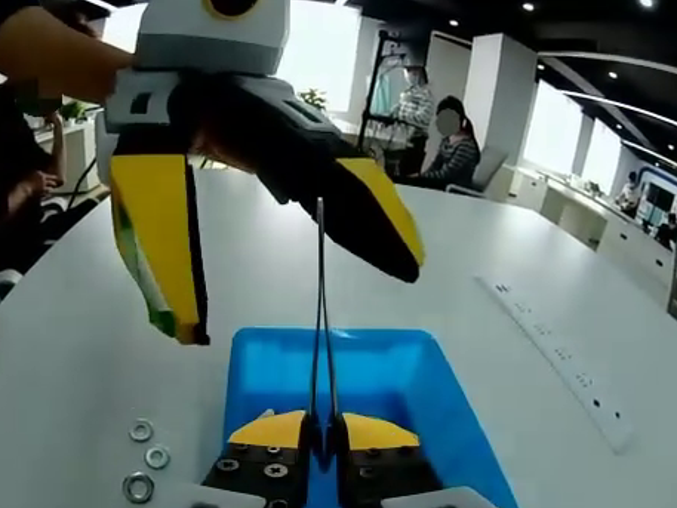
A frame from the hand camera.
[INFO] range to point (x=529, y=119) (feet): 12.7
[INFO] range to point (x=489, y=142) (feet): 11.7
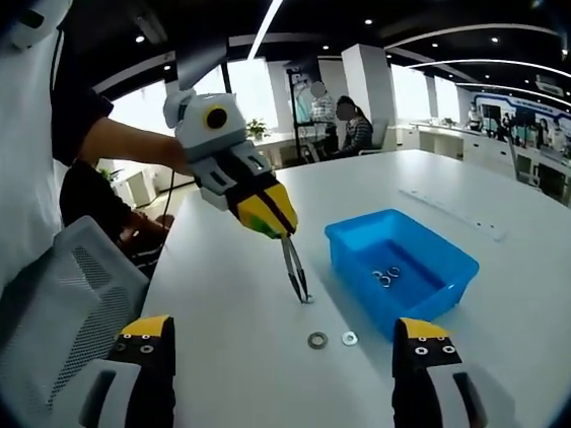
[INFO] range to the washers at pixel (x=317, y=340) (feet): 0.6
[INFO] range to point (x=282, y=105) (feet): 13.4
